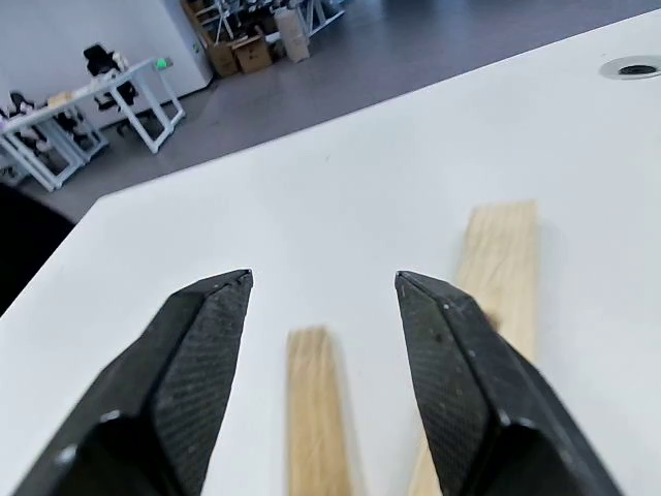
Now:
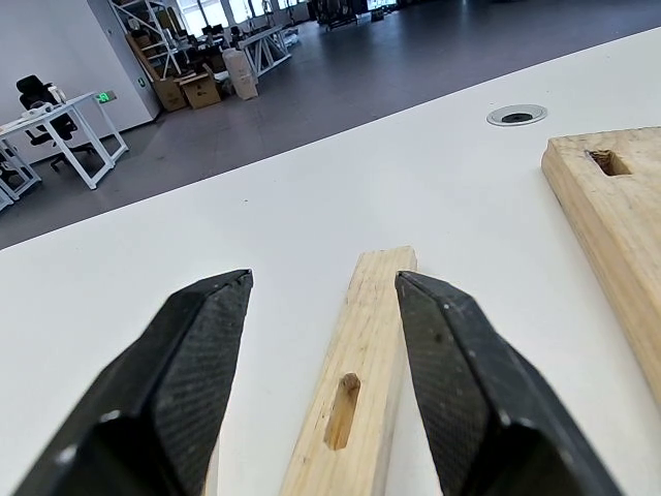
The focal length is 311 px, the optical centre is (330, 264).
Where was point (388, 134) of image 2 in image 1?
[483, 88]
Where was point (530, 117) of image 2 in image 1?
[653, 69]
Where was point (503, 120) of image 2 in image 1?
[620, 73]
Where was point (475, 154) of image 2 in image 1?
[591, 108]
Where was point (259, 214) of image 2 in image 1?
[350, 171]
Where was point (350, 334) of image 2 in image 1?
[477, 280]
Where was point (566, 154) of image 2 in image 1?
out of view
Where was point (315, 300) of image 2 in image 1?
[424, 251]
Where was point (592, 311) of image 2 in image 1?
out of view
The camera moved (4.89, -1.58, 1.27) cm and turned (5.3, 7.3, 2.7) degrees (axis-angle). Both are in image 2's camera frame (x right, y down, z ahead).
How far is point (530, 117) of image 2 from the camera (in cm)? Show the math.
Match in image 1: (653, 69)
Lens distortion: too large to triangulate
Depth by eye: about 34.0 cm
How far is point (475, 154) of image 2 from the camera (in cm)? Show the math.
Match in image 1: (591, 108)
Lens distortion: small
With the camera's turn undone = (591, 108) rotated by (-5.3, -7.3, -2.7) degrees = (516, 145)
Parallax in x = 516 - 475 = 41 px
Pixels from centre = 516 - 330 = 186 px
Depth = (focal length * move right - pixels from centre * move ahead) / parallax = (311 * 4.89 - 186 * 1.27) / 41 = (1520.79 - 236.22) / 41 = 1284.57 / 41 = 31.3 cm
